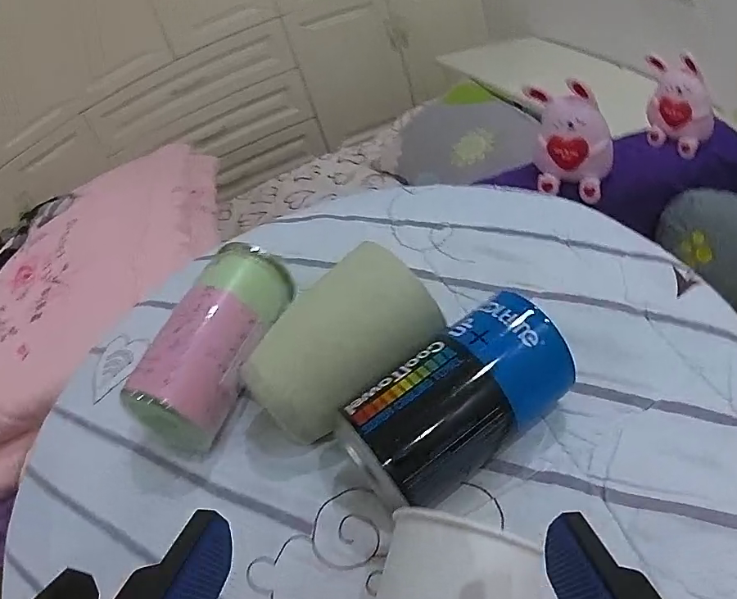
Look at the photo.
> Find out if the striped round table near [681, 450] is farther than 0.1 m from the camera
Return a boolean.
True
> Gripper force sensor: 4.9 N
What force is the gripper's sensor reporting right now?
The gripper's force sensor reads 4.9 N.
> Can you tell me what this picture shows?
A gripper is over a round, striped tabletop holding a white cup and three cylindrical items, with pink bunny figures, cushions and pale cabinets in the background.
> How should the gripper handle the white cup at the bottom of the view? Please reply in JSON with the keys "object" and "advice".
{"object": "white cup", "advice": "Grip it gently by its sides and keep it upright, since a light cup could be crushed by a hard squeeze."}
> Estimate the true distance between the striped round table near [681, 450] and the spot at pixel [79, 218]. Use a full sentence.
Measured in 3D, the distance from the striped round table near [681, 450] to the spot at pixel [79, 218] is 1.318 m.
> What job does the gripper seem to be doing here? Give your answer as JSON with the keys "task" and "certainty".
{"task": "reaching for or placing the white cup between its fingers on the table", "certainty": "moderate"}
